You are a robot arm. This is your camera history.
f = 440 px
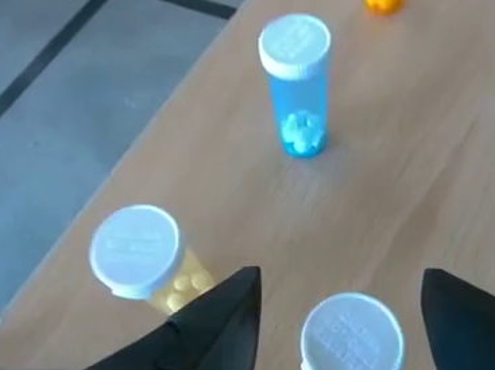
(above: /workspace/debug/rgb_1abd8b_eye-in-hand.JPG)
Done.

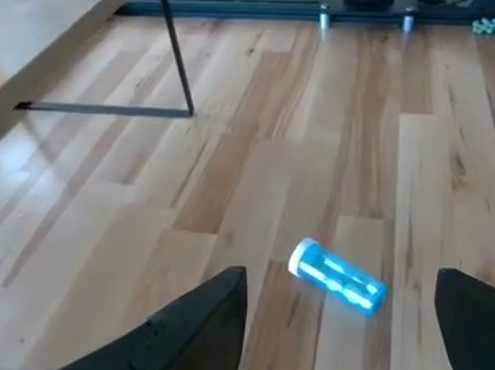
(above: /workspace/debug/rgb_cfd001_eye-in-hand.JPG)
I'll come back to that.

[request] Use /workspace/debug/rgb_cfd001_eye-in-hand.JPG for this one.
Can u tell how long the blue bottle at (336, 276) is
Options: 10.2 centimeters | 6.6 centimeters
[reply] 6.6 centimeters
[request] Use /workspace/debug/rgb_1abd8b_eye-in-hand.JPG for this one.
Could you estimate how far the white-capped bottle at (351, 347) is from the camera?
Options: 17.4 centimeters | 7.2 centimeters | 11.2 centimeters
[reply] 11.2 centimeters
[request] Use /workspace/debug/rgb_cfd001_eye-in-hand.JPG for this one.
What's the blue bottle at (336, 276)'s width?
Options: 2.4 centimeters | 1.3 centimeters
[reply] 2.4 centimeters
